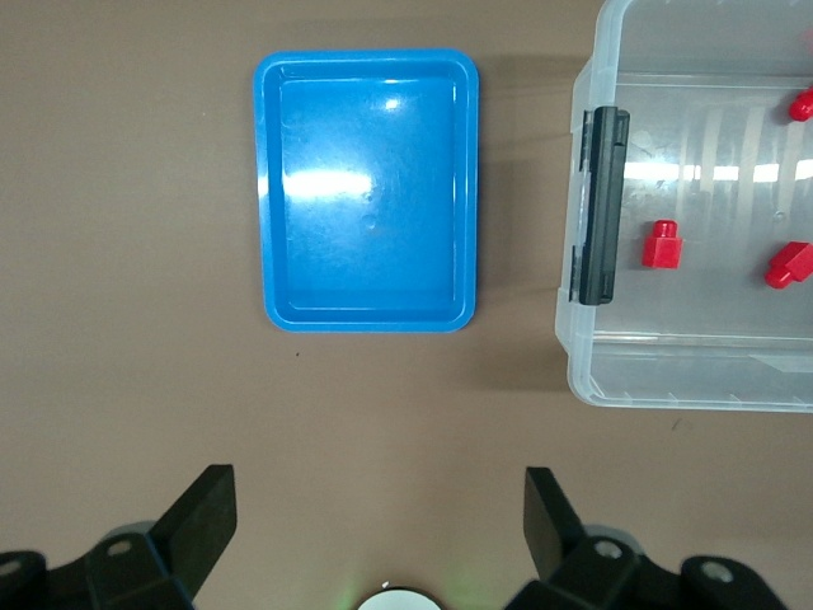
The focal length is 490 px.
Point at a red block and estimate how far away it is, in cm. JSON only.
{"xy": [665, 247], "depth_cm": 58.4}
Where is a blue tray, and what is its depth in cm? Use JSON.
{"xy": [369, 132], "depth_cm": 60.5}
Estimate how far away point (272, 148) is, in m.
0.598
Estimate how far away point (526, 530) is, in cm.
14.9
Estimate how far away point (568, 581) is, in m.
0.092
